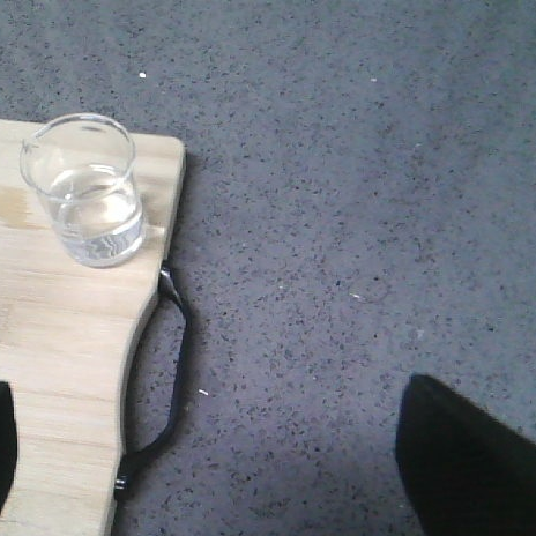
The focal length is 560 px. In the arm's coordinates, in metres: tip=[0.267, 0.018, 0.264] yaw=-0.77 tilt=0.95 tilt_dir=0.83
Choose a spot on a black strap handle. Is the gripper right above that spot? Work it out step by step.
Black strap handle: pixel (135, 461)
Spot straight below the gripper: (234, 533)
Offset right in the image ≈ -0.041 m
Offset up in the image ≈ 0.026 m
Image right, in the arm's axes = (cos(yaw), sin(yaw)) = (cos(-0.77), sin(-0.77)) = (0.718, -0.696)
Image up, in the arm's axes = (-sin(yaw), cos(yaw)) = (0.696, 0.718)
Move = offset right × image right + offset up × image up = -0.041 × (0.718, -0.696) + 0.026 × (0.696, 0.718) = (-0.011, 0.047) m
New position = tip + move = (0.267, 0.018) + (-0.011, 0.047) = (0.256, 0.065) m
Length of the move = √((-0.011)² + 0.047²) = 0.048 m
Lined up (within 0.02 m)? 0.048 ≥ 0.02, so no
